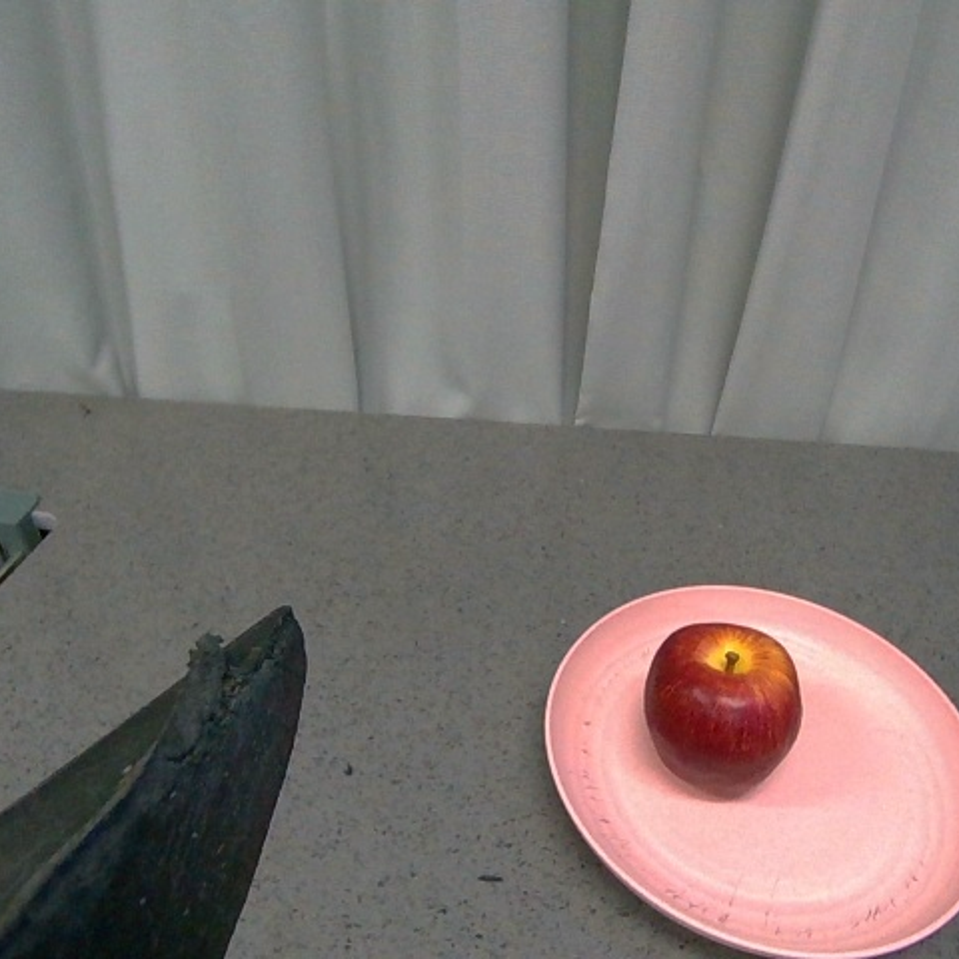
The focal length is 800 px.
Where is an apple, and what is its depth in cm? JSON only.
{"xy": [722, 704], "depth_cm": 37.2}
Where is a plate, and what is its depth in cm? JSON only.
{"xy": [880, 820], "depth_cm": 39.7}
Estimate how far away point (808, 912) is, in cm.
35.7
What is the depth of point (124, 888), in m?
0.065
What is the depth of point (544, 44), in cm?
56.3
